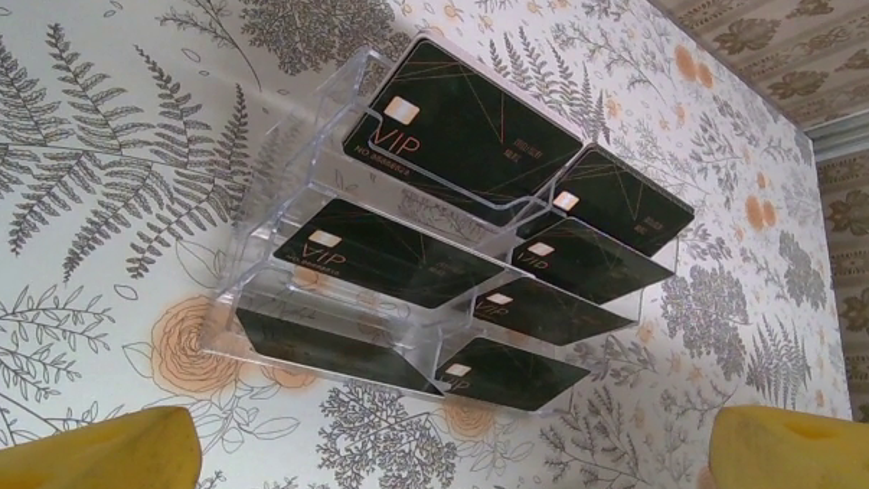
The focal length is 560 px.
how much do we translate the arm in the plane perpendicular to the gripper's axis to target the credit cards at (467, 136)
left by 0.1 cm / up by 0.6 cm
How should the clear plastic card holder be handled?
Grip it gently by its sides and keep it level so the cards don't slide out.
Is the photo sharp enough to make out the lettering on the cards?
The large VIP lettering is readable, but the smaller text is too soft to read clearly.
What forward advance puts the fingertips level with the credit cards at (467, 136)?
14.4 cm
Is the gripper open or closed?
Open, with the fingers wide apart.
